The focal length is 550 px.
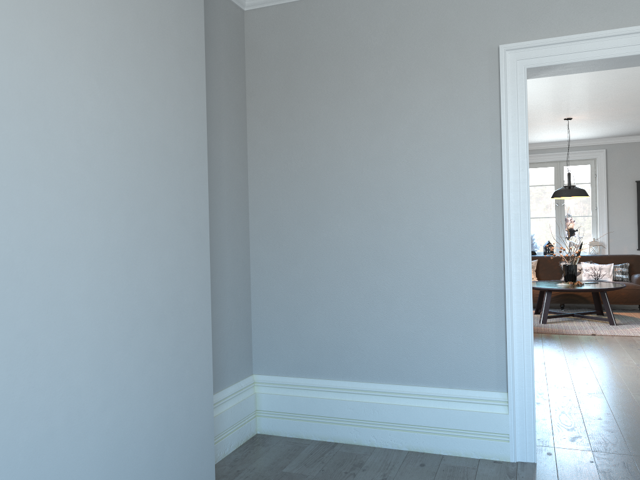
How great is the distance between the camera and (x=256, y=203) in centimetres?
349

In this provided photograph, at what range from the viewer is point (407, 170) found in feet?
10.3

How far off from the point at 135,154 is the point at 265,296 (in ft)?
5.19

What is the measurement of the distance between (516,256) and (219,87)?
1.90 metres

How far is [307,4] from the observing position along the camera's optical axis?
11.0 feet

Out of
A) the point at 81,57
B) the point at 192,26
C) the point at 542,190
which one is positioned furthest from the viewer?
the point at 542,190

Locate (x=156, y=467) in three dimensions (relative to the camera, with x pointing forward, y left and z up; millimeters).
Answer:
(2153, 635, -899)

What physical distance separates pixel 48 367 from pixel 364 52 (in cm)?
239

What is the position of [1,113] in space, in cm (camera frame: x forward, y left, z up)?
(155, 89, 34)

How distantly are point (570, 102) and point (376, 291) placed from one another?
15.3 ft

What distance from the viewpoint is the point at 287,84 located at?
3.40 meters

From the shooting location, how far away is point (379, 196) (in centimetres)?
320

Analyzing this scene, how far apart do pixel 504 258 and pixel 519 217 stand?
0.23 meters

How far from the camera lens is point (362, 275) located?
3243 millimetres

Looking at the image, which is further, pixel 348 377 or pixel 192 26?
pixel 348 377

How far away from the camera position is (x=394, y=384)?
318 centimetres

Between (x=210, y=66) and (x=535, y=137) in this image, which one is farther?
(x=535, y=137)

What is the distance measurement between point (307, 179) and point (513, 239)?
124 cm

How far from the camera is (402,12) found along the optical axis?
315 cm

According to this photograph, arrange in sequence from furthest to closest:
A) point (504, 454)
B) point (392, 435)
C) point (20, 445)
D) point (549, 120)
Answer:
1. point (549, 120)
2. point (392, 435)
3. point (504, 454)
4. point (20, 445)

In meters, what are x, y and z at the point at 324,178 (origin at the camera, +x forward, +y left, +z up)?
(3.32, -0.02, 0.35)

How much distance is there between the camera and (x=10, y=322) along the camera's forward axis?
156cm

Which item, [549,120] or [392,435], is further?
[549,120]
